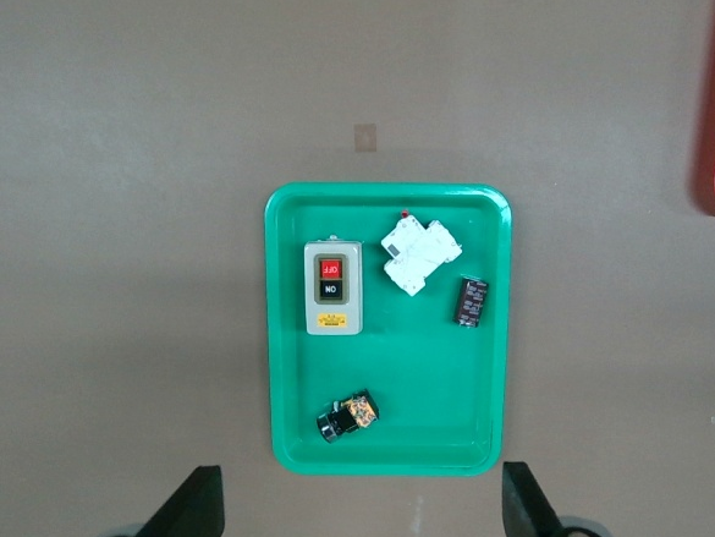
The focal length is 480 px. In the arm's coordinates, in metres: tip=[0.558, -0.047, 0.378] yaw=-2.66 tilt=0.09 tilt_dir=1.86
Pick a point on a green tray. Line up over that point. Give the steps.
Green tray: at (433, 373)
Spot straight below the gripper: (391, 290)
Offset right in the picture ≈ 0.047 m
Offset up in the picture ≈ -0.100 m
Picture right, in the arm's axes = (cos(yaw), sin(yaw)) = (cos(-2.66), sin(-2.66)) = (-0.886, -0.463)
Picture up, in the arm's axes = (-sin(yaw), cos(yaw)) = (0.463, -0.886)
Move = offset right × picture right + offset up × picture up = 0.047 × (-0.886, -0.463) + (-0.100) × (0.463, -0.886) = (-0.088, 0.067) m
New position = tip + move = (0.558, -0.047) + (-0.088, 0.067) = (0.470, 0.020) m
Distance to move = √((-0.088)² + 0.067²) = 0.111 m
Lined up already (within 0.02 m)? 0.111 ≥ 0.02, so no
